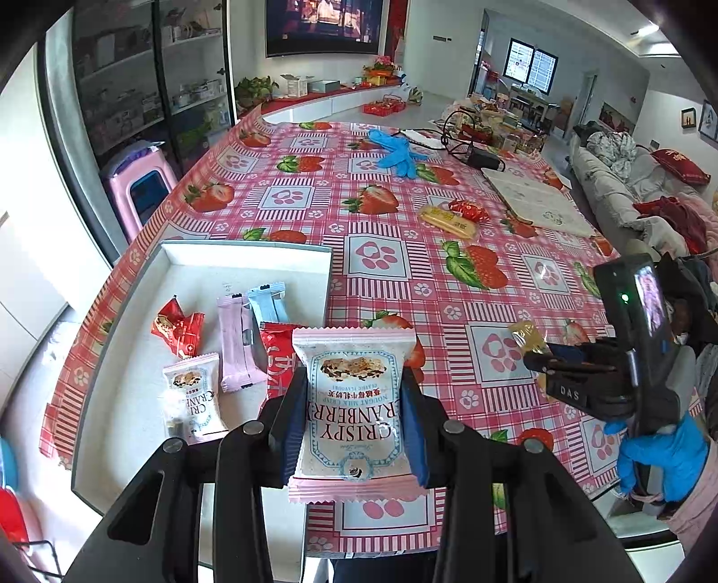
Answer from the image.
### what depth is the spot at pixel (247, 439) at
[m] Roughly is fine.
0.07 meters.

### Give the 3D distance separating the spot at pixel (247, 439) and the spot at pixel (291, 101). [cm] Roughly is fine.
236 centimeters.

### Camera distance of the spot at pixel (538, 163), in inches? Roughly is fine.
22 inches.

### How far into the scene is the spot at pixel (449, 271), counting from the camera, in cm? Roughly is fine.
30 centimeters.

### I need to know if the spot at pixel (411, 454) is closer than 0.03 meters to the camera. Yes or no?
No.

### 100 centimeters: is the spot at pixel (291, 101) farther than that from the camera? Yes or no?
Yes.

